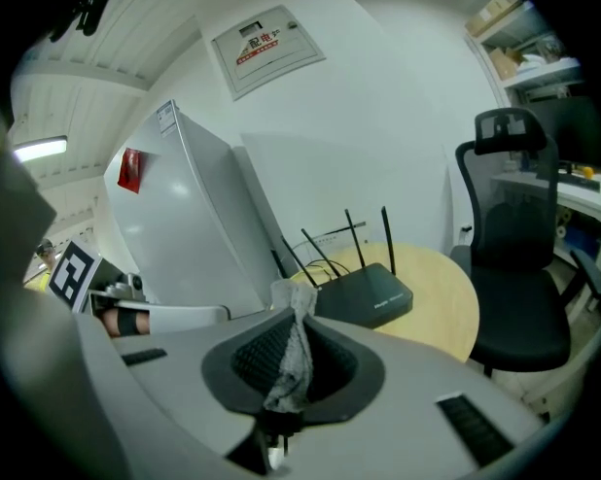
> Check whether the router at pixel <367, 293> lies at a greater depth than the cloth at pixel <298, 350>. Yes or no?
Yes.
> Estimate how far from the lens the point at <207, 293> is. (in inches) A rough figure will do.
20 inches.
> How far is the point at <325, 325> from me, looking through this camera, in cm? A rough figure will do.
9 centimeters.
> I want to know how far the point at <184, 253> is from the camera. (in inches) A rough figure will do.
17 inches.
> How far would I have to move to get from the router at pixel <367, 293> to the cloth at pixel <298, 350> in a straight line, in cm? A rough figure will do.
30 centimeters.
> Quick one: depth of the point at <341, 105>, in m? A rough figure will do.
0.49 meters.
